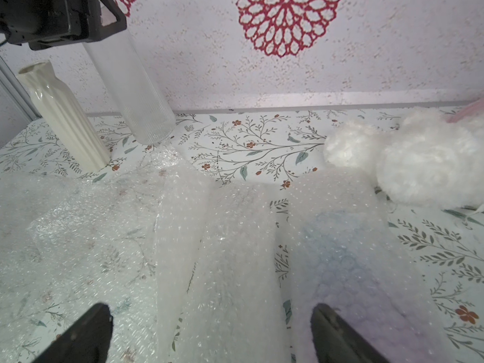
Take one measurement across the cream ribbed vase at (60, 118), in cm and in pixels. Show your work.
True size ≈ 5.8 cm
Opposite edges: (49, 126), (80, 106)
Size in the image = √((80 − 49)² + (126 − 106)²) = 37 px
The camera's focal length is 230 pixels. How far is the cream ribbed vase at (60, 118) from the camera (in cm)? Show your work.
Distance = focal length × true size ÷ size in the image = 230 × 5.8 ÷ 37 = 36.1 cm
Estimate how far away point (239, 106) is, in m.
0.547
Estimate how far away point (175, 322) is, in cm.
22.5
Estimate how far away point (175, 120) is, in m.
0.481
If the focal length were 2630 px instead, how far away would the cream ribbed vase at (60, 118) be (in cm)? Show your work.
Distance = focal length × true size ÷ size in the image = 2630 × 5.8 ÷ 37 = 412.3 cm
